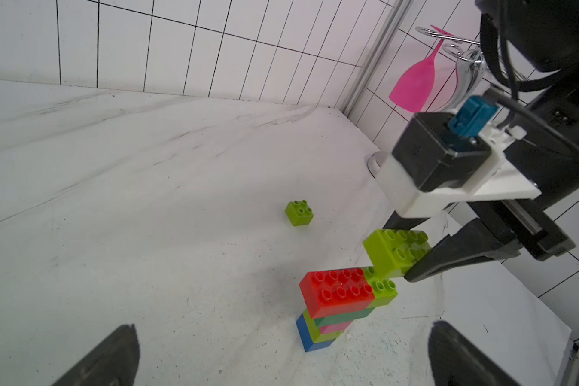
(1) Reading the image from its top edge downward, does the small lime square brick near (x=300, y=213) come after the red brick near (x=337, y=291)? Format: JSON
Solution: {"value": "no"}
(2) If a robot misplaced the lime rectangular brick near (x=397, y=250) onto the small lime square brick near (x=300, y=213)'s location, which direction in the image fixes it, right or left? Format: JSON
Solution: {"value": "right"}
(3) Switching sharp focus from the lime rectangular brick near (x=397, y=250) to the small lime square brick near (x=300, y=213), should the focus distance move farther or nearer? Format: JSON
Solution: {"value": "farther"}
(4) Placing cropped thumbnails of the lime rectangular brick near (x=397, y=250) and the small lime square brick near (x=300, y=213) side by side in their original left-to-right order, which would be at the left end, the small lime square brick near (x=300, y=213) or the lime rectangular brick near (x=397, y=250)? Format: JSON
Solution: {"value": "the small lime square brick"}
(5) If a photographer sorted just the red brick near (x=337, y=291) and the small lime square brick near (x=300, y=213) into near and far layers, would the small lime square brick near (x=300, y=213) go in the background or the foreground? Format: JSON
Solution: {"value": "the background"}
